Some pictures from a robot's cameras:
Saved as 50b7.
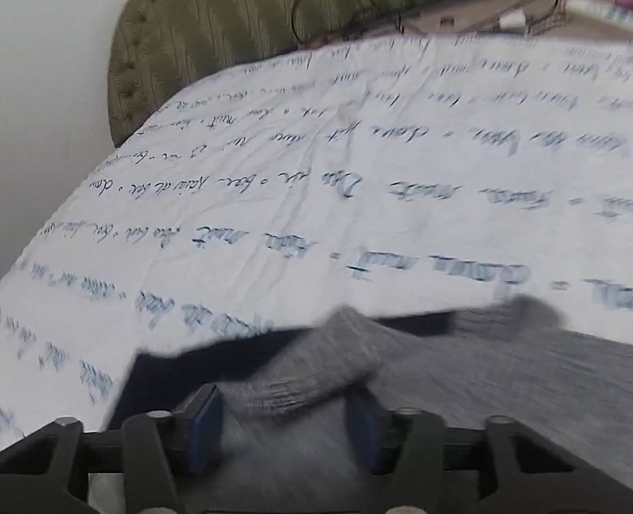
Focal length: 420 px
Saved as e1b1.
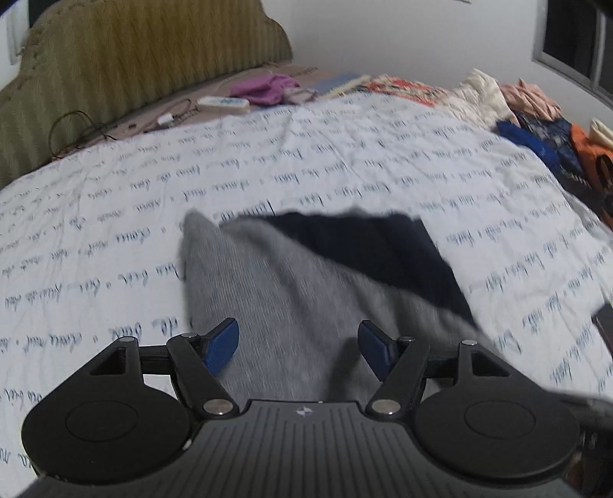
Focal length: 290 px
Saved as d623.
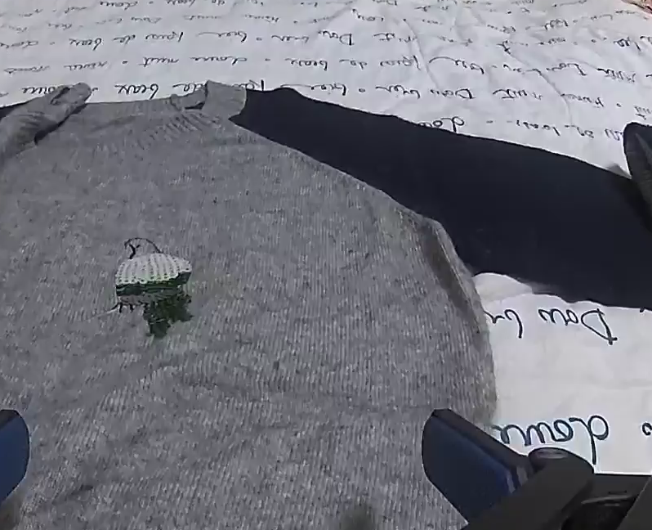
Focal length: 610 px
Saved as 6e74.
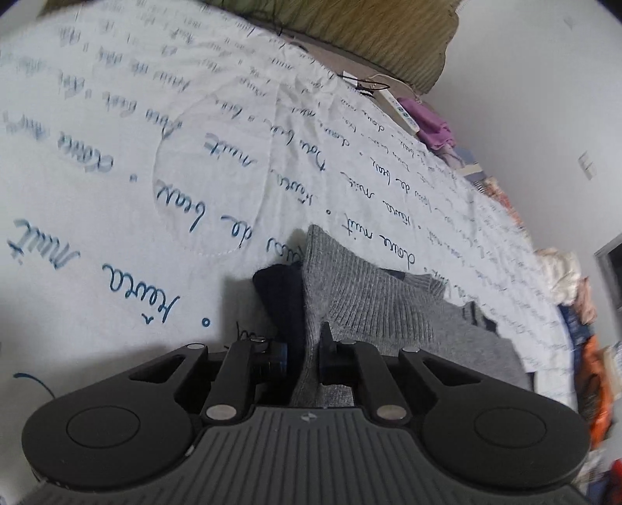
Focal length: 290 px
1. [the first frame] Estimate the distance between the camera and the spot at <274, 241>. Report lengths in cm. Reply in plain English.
The z-distance from the camera to the spot at <274, 241> is 26.7 centimeters.
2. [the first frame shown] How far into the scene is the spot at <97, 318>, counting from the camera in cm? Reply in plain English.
The spot at <97, 318> appears at a camera distance of 27.1 centimeters.
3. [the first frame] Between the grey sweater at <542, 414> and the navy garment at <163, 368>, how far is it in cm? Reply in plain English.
The actual distance between the navy garment at <163, 368> and the grey sweater at <542, 414> is close to 15.9 centimeters.
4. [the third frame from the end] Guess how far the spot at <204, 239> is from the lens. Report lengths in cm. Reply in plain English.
Along the camera's viewing axis, the spot at <204, 239> is 22.5 centimeters out.
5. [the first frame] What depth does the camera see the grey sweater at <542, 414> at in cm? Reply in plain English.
The photo places the grey sweater at <542, 414> at a depth of 11.3 centimeters.
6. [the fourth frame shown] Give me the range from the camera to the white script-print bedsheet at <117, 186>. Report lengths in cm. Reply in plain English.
From the lens, the white script-print bedsheet at <117, 186> is about 13.6 centimeters away.
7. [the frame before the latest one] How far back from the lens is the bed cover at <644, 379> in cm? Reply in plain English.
The camera sees the bed cover at <644, 379> at a depth of 22.8 centimeters.
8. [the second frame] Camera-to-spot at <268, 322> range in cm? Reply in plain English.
The spot at <268, 322> is at a depth of 17.7 centimeters.
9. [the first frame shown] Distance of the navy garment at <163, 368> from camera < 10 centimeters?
No.
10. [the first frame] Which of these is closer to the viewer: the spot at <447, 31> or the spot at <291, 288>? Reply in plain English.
Of the two, the spot at <447, 31> and the spot at <291, 288>, the one nearest the camera is the spot at <291, 288>.
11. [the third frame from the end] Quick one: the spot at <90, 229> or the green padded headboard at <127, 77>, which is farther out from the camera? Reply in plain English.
Depth comparison of the green padded headboard at <127, 77> and the spot at <90, 229>: the farther is the green padded headboard at <127, 77>.
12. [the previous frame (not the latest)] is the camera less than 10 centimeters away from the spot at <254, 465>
No.
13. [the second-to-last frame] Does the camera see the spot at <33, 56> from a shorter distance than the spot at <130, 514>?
No.
